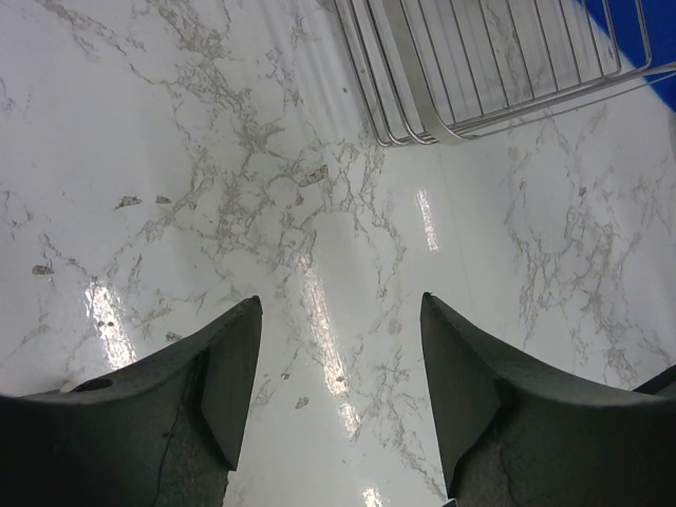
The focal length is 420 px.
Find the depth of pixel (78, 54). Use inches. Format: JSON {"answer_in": 10}
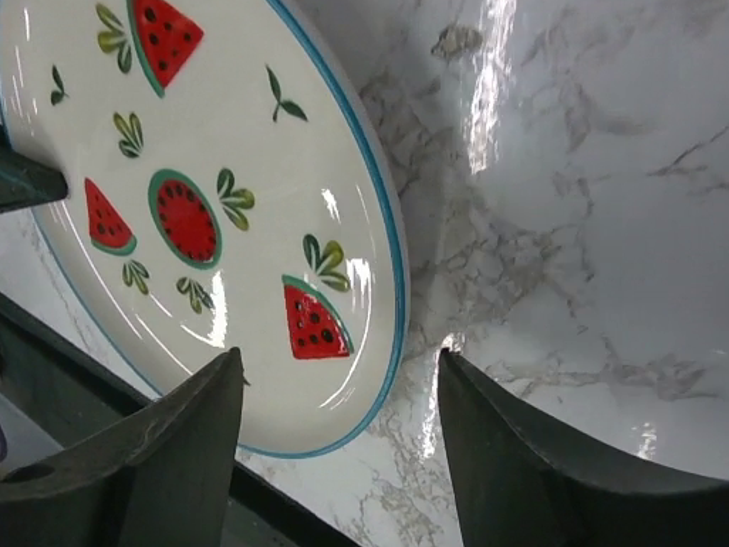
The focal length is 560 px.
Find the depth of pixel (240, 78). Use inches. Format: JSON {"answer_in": 6}
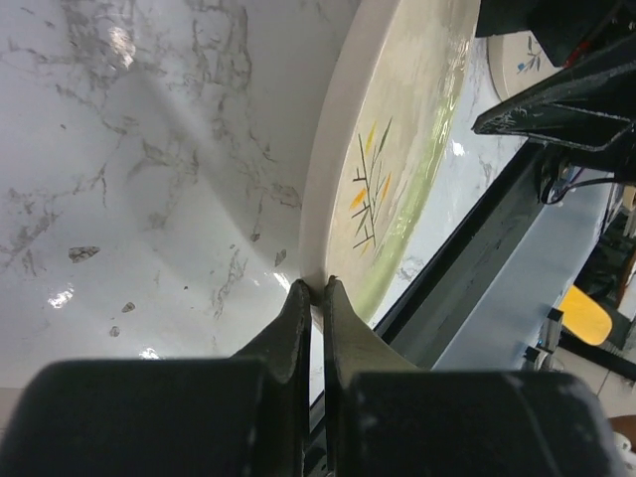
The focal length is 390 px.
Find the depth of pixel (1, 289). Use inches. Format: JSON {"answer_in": 5}
